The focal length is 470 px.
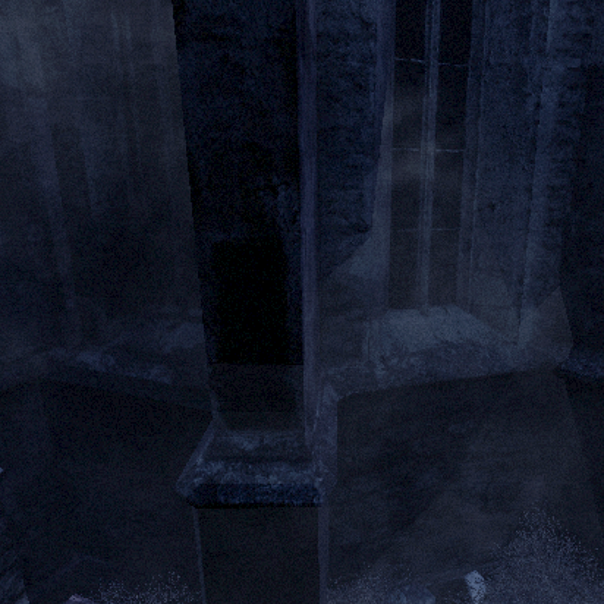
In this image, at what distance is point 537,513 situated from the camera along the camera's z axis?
4.17 meters

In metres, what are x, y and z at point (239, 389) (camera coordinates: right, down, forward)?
(-0.31, 0.45, 2.38)

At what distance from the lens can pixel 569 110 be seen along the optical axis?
3.70 m

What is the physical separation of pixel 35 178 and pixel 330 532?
3.94m

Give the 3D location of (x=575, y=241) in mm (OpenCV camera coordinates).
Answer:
(2288, -493, 3833)

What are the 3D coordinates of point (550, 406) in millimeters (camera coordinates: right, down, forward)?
(2242, 952, 4013)

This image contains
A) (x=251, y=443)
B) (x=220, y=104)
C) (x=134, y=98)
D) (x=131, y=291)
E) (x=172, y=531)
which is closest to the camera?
(x=220, y=104)

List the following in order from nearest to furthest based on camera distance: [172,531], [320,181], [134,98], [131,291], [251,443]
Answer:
1. [251,443]
2. [320,181]
3. [172,531]
4. [134,98]
5. [131,291]

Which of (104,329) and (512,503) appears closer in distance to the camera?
(512,503)

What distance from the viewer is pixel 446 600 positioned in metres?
3.96

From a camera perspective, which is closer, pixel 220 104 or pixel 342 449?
pixel 220 104

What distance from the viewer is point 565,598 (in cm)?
369

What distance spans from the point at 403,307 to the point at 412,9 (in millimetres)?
2331

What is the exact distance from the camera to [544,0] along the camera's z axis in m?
3.54

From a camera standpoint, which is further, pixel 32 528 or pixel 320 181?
pixel 32 528

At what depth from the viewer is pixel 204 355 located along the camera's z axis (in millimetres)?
4118

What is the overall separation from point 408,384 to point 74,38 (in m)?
3.93

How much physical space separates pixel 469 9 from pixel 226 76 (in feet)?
9.24

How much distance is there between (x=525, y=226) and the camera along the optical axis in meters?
3.83

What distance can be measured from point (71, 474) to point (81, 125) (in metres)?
3.14

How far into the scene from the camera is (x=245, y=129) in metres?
2.14

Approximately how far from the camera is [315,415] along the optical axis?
9.40ft

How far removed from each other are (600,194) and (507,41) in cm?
139
